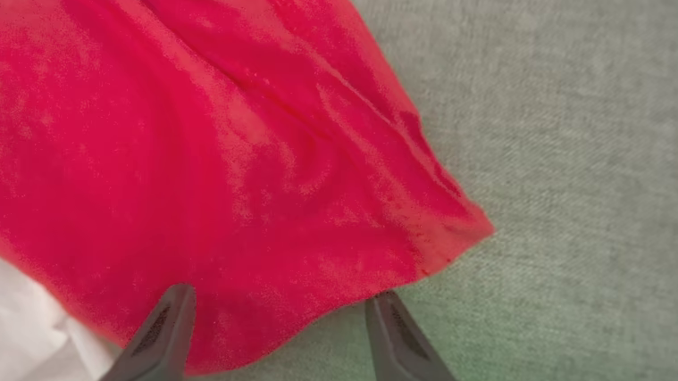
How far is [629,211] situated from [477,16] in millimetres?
60

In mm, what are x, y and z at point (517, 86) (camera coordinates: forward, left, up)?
(119, -44, 25)

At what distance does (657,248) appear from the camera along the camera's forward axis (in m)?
0.11

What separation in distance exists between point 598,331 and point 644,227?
0.03 metres

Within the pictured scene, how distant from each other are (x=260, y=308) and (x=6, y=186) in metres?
0.07

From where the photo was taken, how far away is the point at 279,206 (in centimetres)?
10.3

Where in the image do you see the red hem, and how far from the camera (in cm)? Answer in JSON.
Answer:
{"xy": [329, 256], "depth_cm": 10.2}

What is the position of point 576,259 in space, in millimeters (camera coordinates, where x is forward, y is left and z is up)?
(113, -55, -17)

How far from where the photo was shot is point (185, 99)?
0.346 feet

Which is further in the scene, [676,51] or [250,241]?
[676,51]

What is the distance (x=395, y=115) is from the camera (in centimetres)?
10.7

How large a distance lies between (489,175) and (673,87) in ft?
0.17

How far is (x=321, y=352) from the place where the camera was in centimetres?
10.7

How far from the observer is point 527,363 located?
10.8 centimetres

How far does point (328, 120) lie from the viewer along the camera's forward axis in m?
0.10

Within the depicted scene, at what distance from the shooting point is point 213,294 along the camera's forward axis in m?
0.10
